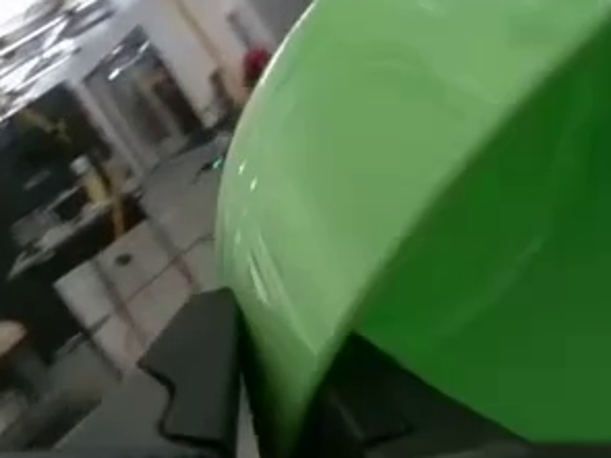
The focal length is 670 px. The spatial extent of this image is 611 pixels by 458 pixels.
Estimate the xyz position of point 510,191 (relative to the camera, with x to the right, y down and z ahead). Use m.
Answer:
(0.040, -0.008, 0.145)

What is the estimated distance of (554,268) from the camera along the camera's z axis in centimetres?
15.4

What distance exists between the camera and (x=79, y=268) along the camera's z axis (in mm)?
2997

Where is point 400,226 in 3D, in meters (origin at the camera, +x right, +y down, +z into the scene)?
(0.009, 0.000, 0.071)

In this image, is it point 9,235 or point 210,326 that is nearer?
point 210,326

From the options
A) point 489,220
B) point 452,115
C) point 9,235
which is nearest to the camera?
point 452,115

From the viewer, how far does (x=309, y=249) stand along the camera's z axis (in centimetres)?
8.0

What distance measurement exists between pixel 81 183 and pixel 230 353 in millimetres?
3116

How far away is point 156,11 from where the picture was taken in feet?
13.407

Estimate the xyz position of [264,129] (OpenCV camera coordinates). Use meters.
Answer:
(-0.006, -0.014, 0.097)

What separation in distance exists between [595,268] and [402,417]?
10.2 cm

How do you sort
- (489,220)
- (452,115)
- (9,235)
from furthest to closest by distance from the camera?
(9,235), (489,220), (452,115)

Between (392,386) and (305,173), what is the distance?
28 millimetres

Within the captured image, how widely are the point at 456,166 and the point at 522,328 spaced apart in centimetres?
9.3

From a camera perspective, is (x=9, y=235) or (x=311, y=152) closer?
(x=311, y=152)

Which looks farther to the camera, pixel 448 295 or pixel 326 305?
pixel 448 295

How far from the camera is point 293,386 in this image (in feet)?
0.258

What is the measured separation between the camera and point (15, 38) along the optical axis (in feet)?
11.808

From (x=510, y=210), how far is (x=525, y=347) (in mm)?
29

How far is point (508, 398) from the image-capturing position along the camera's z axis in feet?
0.494

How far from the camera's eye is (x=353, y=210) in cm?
7.7

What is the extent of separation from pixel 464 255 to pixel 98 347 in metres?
3.056

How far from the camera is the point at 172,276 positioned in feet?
10.402
